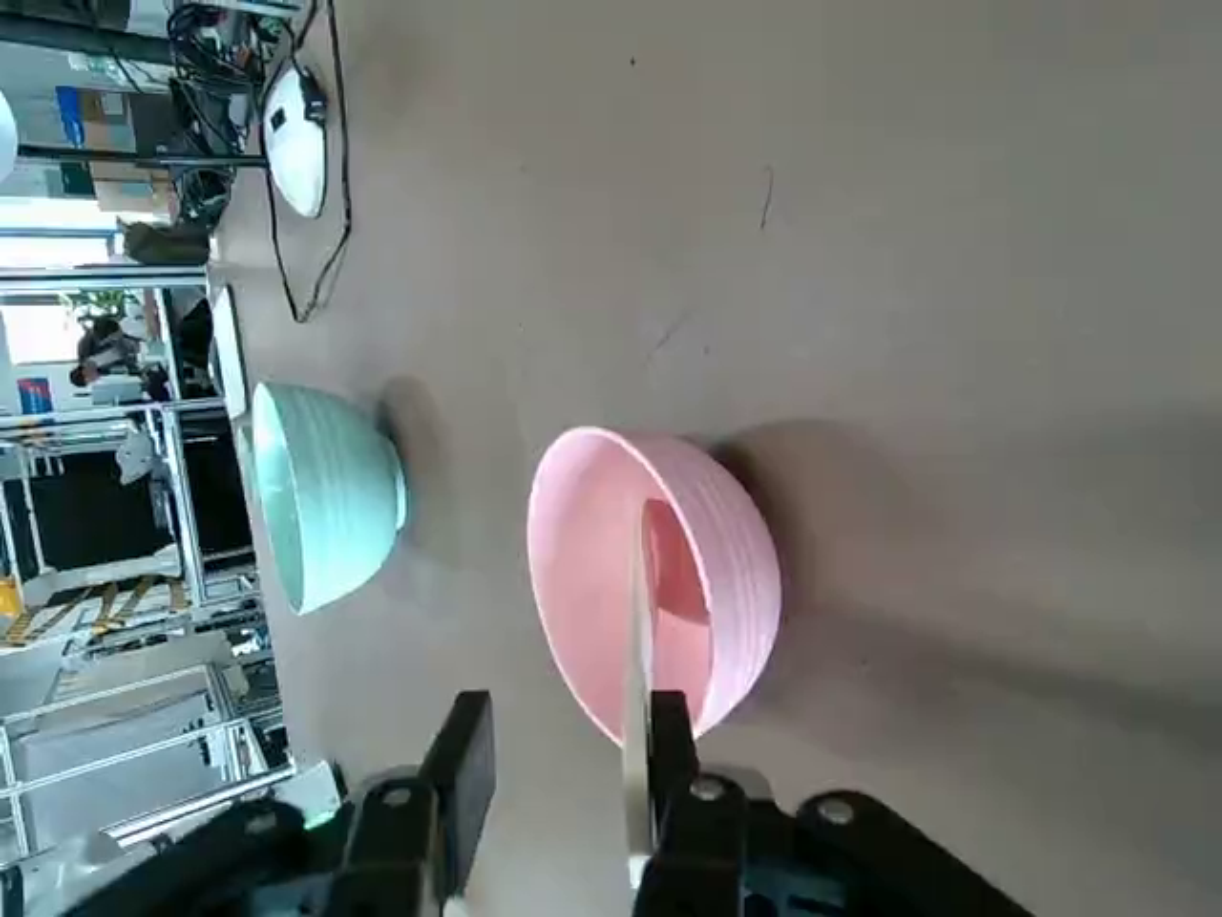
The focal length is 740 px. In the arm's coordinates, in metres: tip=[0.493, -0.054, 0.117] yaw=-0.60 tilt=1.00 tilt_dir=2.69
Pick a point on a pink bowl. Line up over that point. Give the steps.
Pink bowl: pixel (715, 554)
Going straight down, the gripper lands at: (927, 589)
Gap right in the image ≈ -0.038 m
Gap up in the image ≈ 0.011 m
Image right, in the arm's axes = (cos(yaw), sin(yaw)) = (cos(-0.60), sin(-0.60)) = (0.825, -0.565)
Image up, in the arm's axes = (-sin(yaw), cos(yaw)) = (0.565, 0.825)
Move = gap right * image right + gap up * image up = -0.038 * (0.825, -0.565) + 0.011 * (0.565, 0.825) = (-0.025, 0.031) m
Target = tip + move = (0.493, -0.054) + (-0.025, 0.031) = (0.468, -0.023) m
Length of the move = sqrt((-0.025)^2 + 0.031^2) = 0.040 m
Lined up before moving (within 0.02 m)? 0.040 >= 0.02, so no
